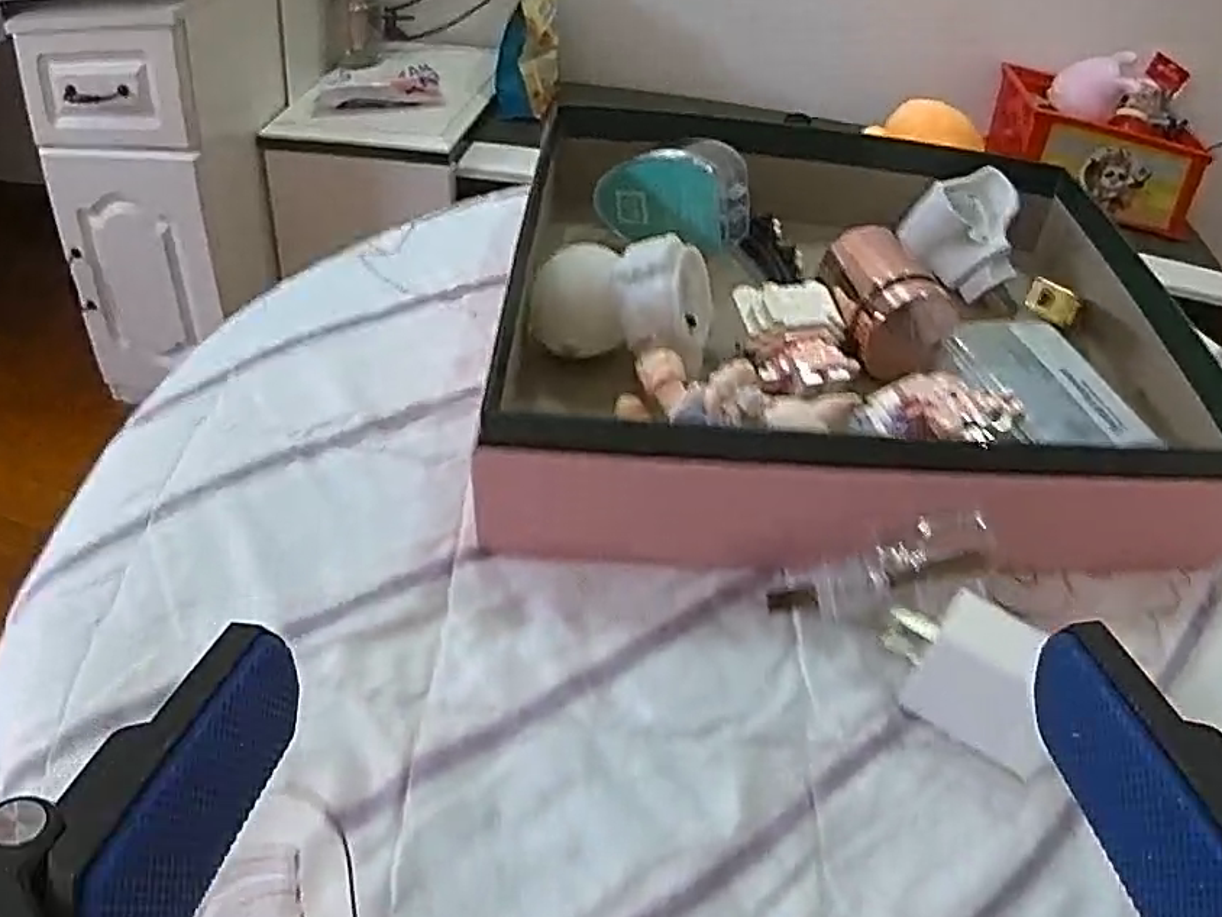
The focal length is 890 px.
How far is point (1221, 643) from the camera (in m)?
0.266
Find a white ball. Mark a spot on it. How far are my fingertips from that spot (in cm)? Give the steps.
Where the fingertips would meet: pixel (655, 605), depth ≈ 13.1 cm
White ball: pixel (571, 312), depth ≈ 33.0 cm
Ahead = object depth - fingertip depth = 33.0 - 13.1 = 19.9 cm
Right of the fingertips ≈ -3.2 cm
Down from the fingertips ≈ -5.7 cm
Total distance = √(ahead² + right² + down²) = √(19.9² + (-3.2)² + (-5.7)²) = 20.9 cm
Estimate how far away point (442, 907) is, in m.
0.183
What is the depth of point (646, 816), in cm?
21.1
